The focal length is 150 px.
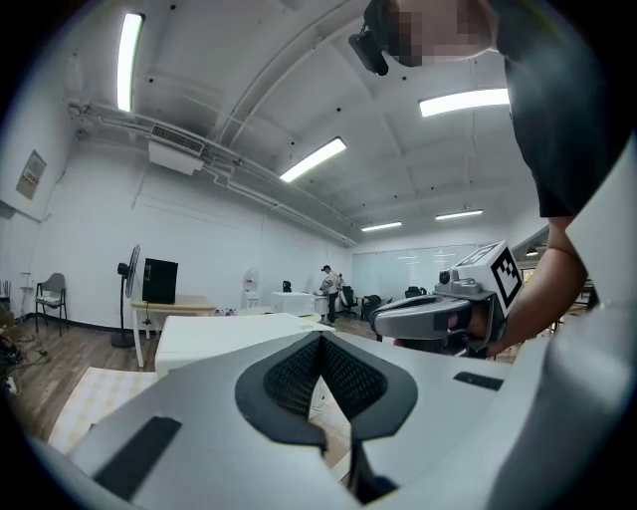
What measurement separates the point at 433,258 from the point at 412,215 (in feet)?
5.44

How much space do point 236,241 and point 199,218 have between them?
850 millimetres

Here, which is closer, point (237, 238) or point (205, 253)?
point (205, 253)

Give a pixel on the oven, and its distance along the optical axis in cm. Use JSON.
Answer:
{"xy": [224, 335], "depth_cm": 27.8}

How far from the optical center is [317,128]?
6.908 feet

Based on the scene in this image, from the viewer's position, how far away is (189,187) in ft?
7.11

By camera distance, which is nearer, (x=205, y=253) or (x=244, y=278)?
(x=205, y=253)

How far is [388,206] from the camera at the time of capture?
4.17 m

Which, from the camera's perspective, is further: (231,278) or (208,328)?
(231,278)

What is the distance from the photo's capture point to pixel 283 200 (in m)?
3.53

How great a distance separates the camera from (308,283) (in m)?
4.25

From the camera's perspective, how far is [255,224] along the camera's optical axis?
3.20 metres

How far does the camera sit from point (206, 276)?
7.905ft

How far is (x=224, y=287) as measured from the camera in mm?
2638

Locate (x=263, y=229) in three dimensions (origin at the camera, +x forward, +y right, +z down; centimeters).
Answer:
(334.7, -128.1, -64.3)

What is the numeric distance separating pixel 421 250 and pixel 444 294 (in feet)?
16.99

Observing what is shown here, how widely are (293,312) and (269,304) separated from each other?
198.0 centimetres

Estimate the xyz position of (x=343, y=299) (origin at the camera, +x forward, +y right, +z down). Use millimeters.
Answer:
(5193, 905, 1500)
